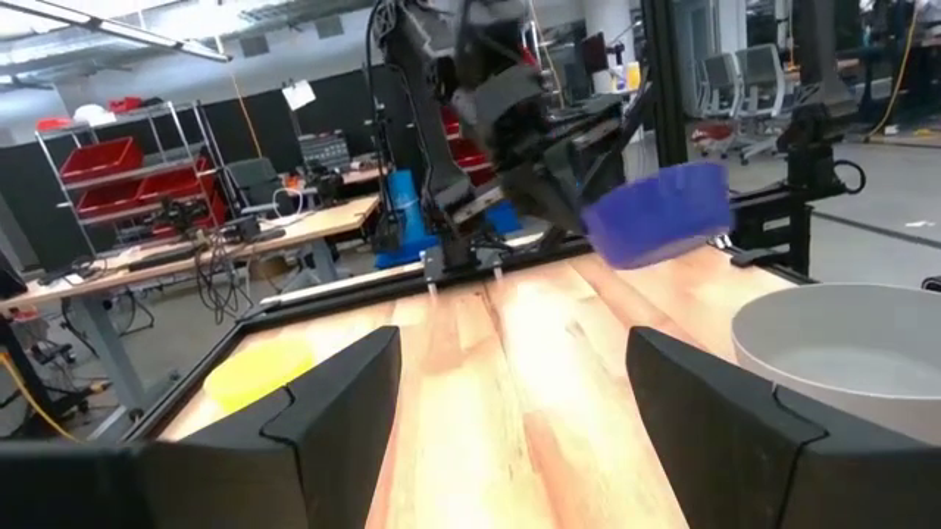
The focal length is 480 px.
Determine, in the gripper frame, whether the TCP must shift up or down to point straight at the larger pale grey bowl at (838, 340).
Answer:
Down
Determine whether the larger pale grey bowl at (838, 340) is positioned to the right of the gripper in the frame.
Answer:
Yes
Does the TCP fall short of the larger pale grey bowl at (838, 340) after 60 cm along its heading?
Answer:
No
